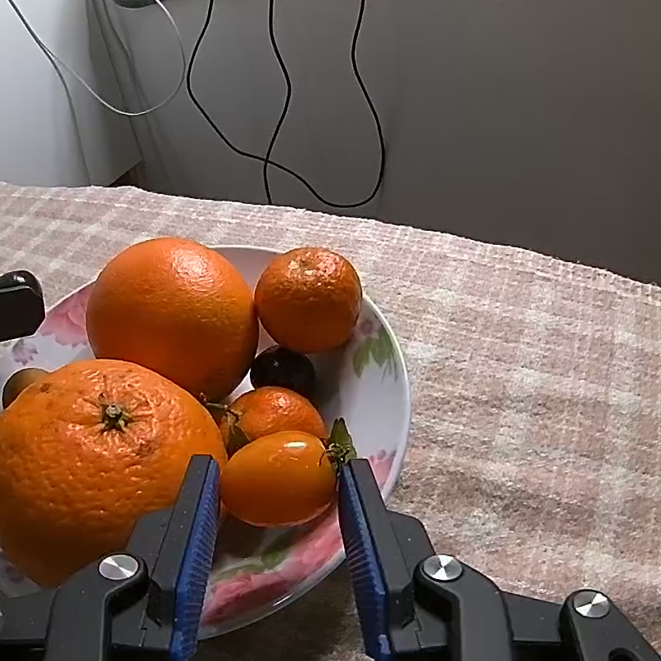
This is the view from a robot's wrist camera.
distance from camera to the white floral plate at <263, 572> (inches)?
5.4 inches
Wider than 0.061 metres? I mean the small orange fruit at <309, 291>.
No
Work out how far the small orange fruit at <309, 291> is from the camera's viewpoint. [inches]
6.8 inches
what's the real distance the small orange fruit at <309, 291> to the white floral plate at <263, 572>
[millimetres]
94 millimetres
